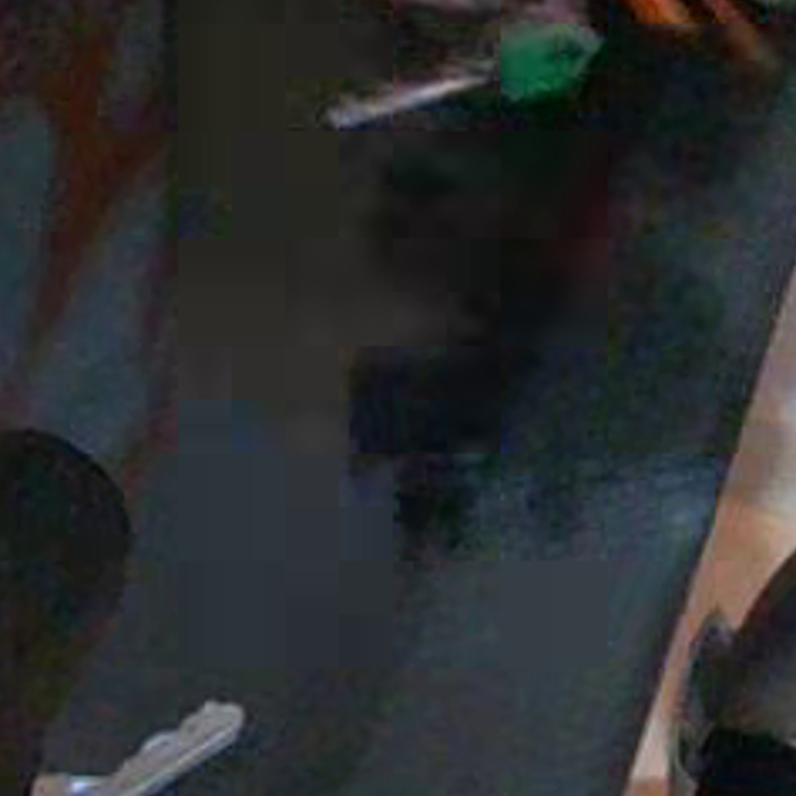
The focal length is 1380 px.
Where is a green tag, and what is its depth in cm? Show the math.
Pixel: (545, 55)
Opposite edges: (498, 62), (589, 62)
Size in pixels = 589 - 498 = 91 px
Real size ≈ 1.7 cm
Distance from the camera = focal length · real size / size in pixels = 1380 · 1.7 / 91 = 25.8 cm
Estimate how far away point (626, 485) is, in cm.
22.3
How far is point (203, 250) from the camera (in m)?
0.239
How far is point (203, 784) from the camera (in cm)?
19.5
